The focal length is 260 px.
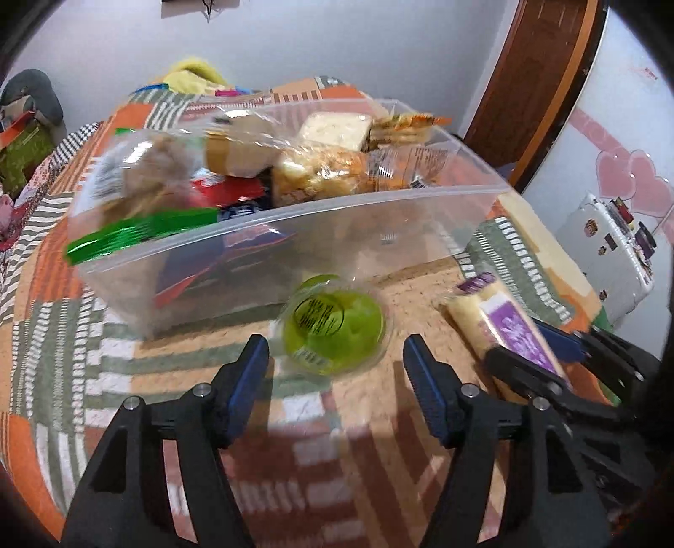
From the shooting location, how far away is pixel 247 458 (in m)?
0.10

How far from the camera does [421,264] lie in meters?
0.18

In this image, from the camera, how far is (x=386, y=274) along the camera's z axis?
177 millimetres

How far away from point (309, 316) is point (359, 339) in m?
0.03

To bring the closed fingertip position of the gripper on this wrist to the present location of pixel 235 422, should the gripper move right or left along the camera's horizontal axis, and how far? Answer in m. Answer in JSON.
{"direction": "left", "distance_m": 0.033}

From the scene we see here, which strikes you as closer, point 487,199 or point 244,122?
point 244,122

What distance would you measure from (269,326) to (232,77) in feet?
5.01

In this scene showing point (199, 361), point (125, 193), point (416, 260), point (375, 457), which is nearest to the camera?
point (125, 193)

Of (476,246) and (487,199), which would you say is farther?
(476,246)

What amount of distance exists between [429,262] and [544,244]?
166 millimetres

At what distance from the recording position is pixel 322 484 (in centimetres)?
9.3

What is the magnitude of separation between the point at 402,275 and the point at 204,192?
13.6 centimetres

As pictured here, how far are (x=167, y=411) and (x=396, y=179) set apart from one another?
16.9 cm

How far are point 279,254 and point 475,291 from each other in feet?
0.38

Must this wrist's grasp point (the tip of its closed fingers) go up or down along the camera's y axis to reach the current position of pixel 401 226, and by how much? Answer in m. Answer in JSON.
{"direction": "up", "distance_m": 0.060}

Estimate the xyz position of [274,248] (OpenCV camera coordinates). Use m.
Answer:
(-0.029, -0.011, 0.117)

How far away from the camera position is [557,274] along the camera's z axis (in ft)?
0.63

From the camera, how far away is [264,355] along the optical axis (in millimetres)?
110

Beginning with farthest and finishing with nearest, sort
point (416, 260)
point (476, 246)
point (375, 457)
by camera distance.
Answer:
point (476, 246), point (416, 260), point (375, 457)

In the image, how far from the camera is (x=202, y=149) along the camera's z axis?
100 millimetres

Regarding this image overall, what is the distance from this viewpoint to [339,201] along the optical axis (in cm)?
11.0

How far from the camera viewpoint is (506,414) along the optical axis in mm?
63

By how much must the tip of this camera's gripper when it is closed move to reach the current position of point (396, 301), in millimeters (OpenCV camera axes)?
(38, -16, 34)

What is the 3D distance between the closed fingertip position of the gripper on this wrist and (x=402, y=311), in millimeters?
51

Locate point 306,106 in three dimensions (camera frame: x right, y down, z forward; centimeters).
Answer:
(-2.9, -15.1, 19.8)

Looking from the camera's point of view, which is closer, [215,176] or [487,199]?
[215,176]

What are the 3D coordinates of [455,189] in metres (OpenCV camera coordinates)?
(0.065, -0.046, 0.127)
